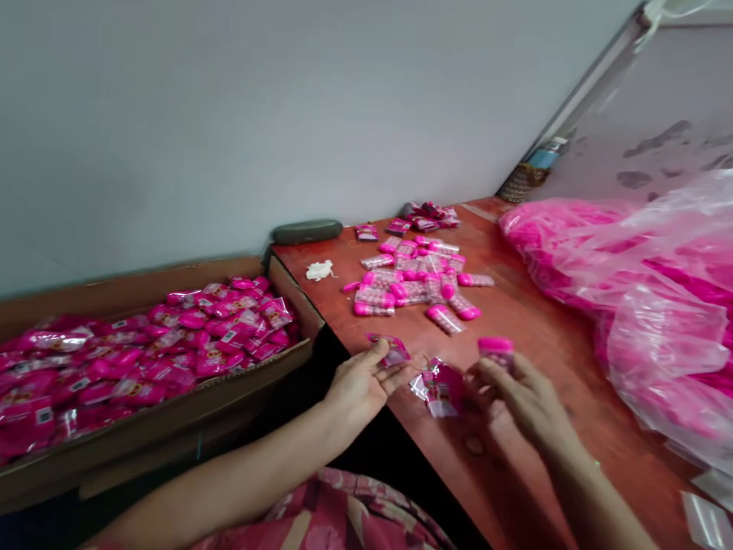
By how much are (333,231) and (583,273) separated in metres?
0.49

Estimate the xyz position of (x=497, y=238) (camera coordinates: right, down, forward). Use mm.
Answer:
(361, -134, 674)

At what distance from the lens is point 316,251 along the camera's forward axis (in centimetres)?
54.0

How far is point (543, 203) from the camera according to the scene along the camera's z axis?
67.3 centimetres

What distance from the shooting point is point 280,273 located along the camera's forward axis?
49.5cm

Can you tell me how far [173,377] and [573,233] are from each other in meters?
0.78

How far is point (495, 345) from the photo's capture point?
315 millimetres

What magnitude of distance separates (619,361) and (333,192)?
3.821 feet

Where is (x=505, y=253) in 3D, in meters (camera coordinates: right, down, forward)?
(0.354, -0.073, 0.625)

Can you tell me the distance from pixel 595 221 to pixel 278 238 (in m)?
0.73

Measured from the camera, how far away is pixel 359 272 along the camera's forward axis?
1.635 ft

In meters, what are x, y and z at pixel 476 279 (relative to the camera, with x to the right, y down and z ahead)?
(0.232, 0.013, 0.517)

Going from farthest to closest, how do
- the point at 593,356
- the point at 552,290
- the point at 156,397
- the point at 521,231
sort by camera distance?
1. the point at 521,231
2. the point at 552,290
3. the point at 593,356
4. the point at 156,397

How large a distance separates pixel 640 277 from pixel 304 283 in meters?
0.65

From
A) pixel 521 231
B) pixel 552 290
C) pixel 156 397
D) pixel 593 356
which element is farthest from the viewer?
pixel 521 231

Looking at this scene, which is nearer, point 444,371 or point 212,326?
point 444,371

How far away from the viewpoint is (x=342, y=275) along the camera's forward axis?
0.49 metres

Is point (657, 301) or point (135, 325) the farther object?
point (135, 325)

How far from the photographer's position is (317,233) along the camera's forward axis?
0.53m

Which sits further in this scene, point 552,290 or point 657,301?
point 552,290

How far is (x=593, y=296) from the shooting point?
457 mm

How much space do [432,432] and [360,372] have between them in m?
0.15

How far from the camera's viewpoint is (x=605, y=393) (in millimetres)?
384
